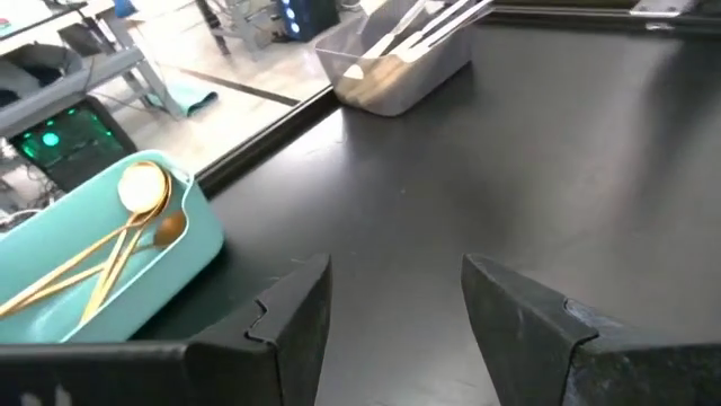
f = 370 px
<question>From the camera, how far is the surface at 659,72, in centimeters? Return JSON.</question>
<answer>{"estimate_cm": 39.6}</answer>
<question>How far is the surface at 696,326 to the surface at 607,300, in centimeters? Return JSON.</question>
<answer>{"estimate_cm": 4.5}</answer>
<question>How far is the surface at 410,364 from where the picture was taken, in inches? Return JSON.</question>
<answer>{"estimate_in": 9.6}</answer>
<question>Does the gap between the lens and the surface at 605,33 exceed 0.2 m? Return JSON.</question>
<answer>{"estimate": true}</answer>
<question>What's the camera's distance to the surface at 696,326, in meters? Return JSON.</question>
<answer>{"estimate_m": 0.217}</answer>
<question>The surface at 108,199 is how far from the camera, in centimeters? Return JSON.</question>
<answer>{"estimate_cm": 38.2}</answer>
